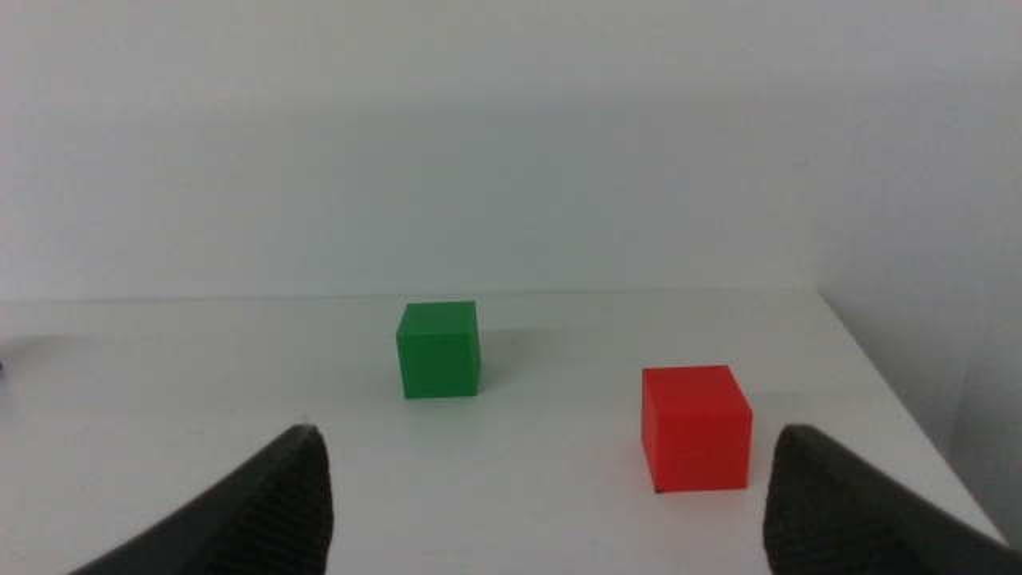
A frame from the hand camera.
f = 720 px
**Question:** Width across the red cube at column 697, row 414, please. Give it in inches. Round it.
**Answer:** Probably around 2 inches.

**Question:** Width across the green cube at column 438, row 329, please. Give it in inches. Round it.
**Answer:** Probably around 2 inches.

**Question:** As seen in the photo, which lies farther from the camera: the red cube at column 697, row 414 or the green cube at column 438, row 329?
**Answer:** I'd go with the green cube.

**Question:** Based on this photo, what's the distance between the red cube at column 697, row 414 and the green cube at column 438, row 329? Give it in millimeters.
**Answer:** It's about 186 millimeters.

